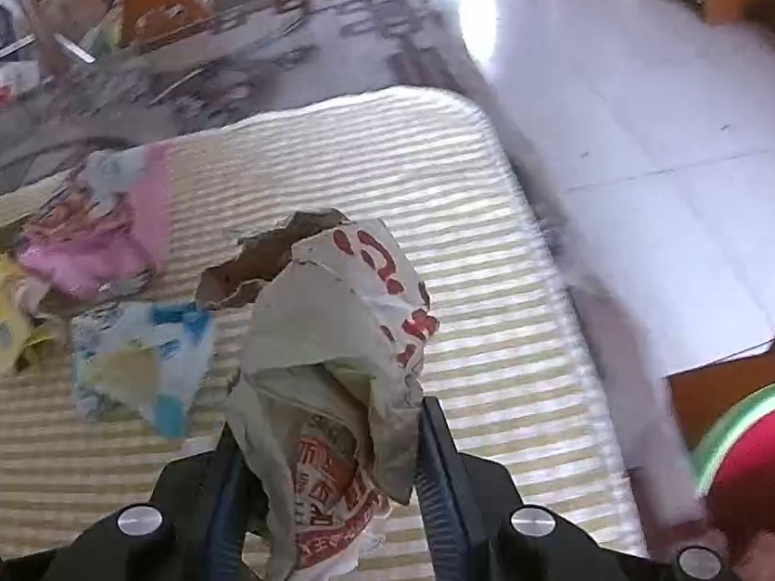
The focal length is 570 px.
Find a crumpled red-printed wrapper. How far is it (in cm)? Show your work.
Location: (340, 374)
Endpoints: (227, 421), (421, 394)
Size in the image = sqrt((421 - 227)^2 + (421 - 394)^2) = 196 px
True size: about 3.8 cm
Distance = focal length * true size / size in the image = 570 * 3.8 / 196 = 11.1 cm
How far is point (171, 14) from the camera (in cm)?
73.6
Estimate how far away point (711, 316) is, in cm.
103.2
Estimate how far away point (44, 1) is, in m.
0.703
